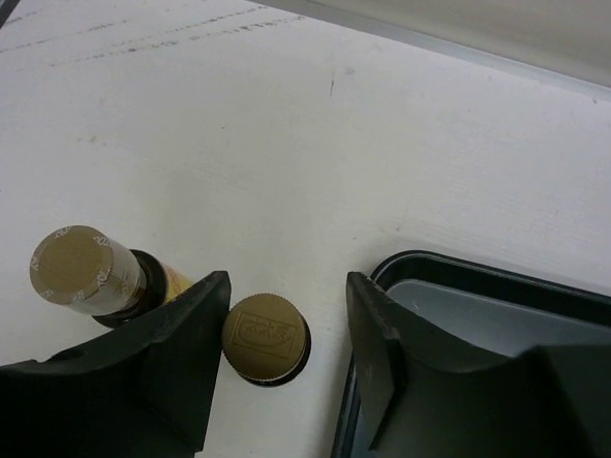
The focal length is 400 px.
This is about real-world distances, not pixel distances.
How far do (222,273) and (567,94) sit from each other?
1.172 ft

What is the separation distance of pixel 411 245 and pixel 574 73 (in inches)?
8.93

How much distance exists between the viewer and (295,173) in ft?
1.03

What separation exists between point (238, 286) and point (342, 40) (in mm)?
234

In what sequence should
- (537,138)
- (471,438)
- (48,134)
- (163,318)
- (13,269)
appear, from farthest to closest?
(537,138) → (48,134) → (13,269) → (163,318) → (471,438)

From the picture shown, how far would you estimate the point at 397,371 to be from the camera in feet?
0.22

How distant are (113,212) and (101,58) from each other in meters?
0.14

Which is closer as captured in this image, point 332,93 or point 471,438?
point 471,438

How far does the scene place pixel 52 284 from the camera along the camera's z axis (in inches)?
5.12

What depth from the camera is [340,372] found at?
0.27 metres

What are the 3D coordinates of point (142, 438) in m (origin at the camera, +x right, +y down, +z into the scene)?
(-0.029, 0.037, 0.069)

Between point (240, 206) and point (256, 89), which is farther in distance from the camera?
point (256, 89)

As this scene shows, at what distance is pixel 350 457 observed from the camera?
25.2 centimetres

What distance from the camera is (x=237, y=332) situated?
130 mm

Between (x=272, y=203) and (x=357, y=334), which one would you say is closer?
(x=357, y=334)

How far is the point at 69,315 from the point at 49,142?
0.14m

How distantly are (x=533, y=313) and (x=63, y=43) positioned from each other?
0.44 meters

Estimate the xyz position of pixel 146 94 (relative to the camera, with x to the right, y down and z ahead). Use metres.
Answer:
(-0.132, -0.111, 0.332)

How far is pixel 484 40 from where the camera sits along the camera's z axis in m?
0.37

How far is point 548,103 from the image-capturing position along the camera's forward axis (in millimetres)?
348

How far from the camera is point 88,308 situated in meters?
0.14

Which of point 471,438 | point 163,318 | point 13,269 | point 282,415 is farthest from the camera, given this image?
point 13,269

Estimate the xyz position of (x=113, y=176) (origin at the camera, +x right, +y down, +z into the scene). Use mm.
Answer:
(-148, -41, 307)
